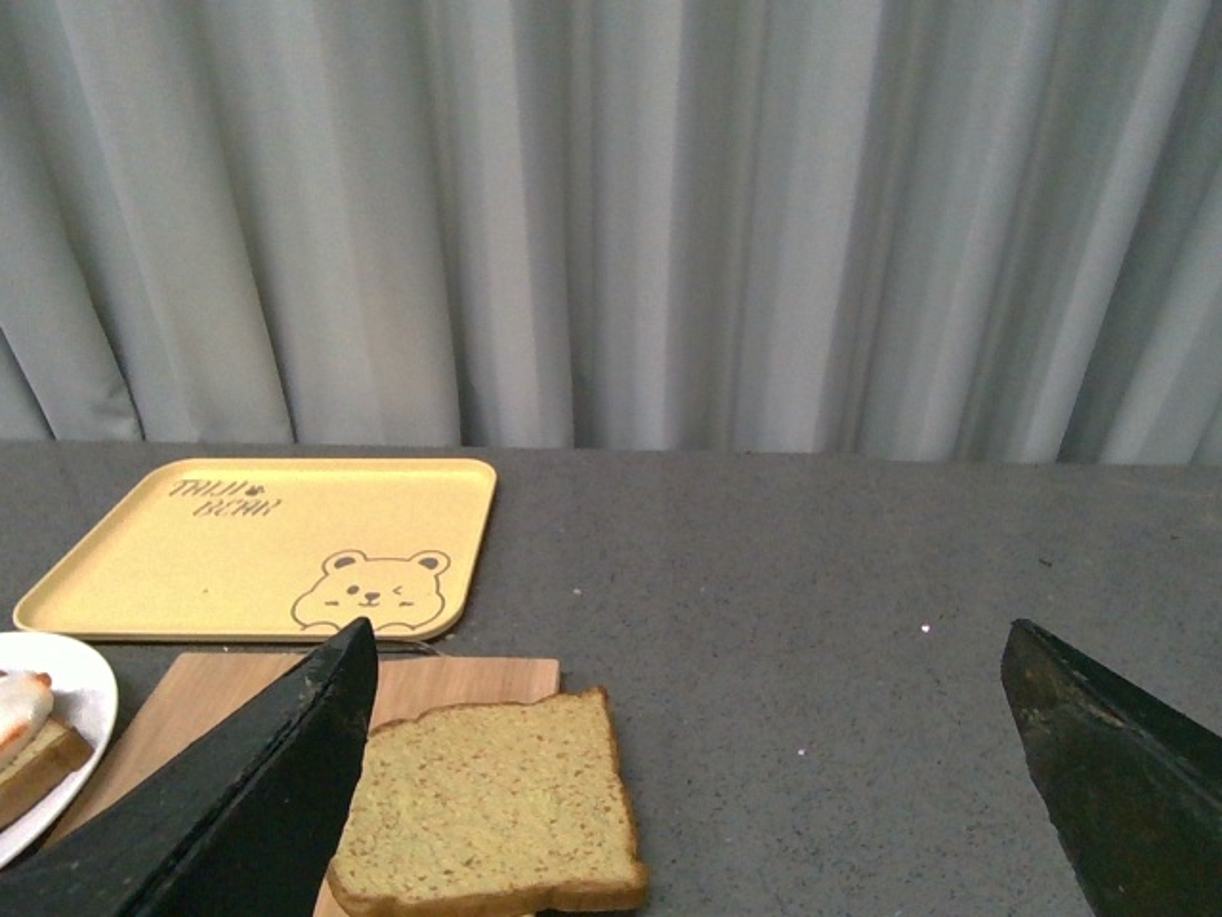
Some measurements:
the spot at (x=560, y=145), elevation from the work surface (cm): 27.2
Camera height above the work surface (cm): 35.2
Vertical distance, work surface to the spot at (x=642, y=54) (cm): 33.9
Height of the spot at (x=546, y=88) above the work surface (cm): 31.5
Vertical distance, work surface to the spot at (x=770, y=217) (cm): 21.5
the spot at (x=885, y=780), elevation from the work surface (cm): 0.0
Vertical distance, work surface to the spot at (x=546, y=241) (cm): 19.8
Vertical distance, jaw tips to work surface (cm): 28.2
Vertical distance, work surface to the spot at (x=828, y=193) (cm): 23.9
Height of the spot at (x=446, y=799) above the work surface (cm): 2.5
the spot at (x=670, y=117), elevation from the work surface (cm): 29.6
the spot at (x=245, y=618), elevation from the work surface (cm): 0.0
